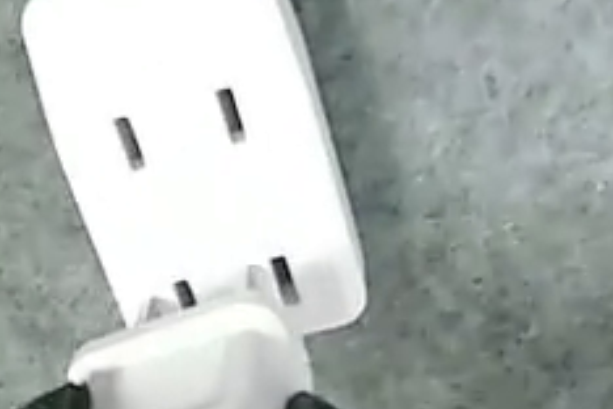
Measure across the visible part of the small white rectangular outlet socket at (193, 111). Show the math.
Physical size ≈ 3.1 cm
Opposite edges: (57, 150), (312, 78)
Size in pixels = √((312 - 57)² + (150 - 78)²) = 265 px
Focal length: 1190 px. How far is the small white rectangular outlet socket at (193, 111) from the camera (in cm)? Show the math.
Distance = focal length × physical size / size in pixels = 1190 × 3.1 / 265 = 13.9 cm
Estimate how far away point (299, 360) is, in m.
0.134
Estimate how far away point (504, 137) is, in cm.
15.8
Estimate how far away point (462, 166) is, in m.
0.160
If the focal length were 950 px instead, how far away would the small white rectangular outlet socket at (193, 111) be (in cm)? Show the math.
Distance = focal length × physical size / size in pixels = 950 × 3.1 / 265 = 11.1 cm
